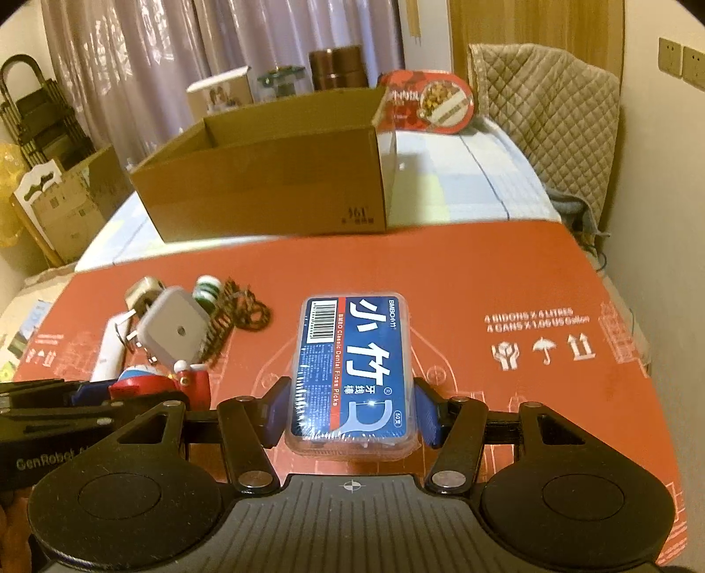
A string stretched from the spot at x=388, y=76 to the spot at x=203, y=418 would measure 68 cm.
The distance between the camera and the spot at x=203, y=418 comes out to 8 cm.
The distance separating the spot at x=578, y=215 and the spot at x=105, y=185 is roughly 159 cm.
